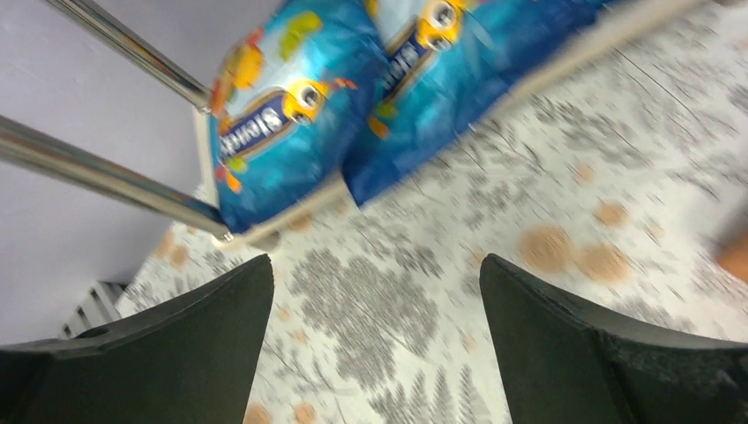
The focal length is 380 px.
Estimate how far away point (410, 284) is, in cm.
33.4
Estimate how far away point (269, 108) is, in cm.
29.8
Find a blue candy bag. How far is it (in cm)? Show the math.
Location: (295, 88)
Endpoints: (214, 169), (376, 30)
Span in pixels = √((376 - 214)² + (169 - 30)²) = 213 px
Physical span ≈ 17.2 cm
Distance from the camera = focal length · physical span / span in pixels = 380 · 17.2 / 213 = 30.7 cm
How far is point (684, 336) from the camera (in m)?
0.073
